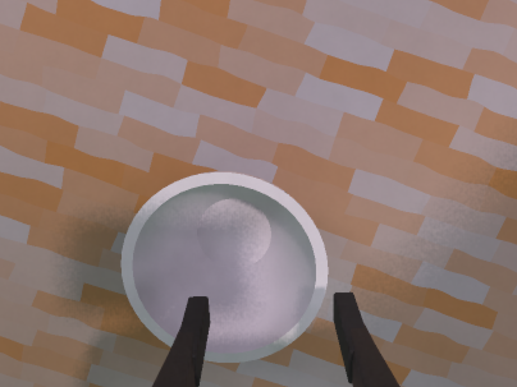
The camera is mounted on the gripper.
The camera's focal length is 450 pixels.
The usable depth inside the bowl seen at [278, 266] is 0.042 meters.
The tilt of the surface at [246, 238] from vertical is 90°.
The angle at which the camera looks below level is 73°.
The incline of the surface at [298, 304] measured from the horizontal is 75°.
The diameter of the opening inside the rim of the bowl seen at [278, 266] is 0.075 meters.
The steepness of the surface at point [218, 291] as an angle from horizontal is 60°.
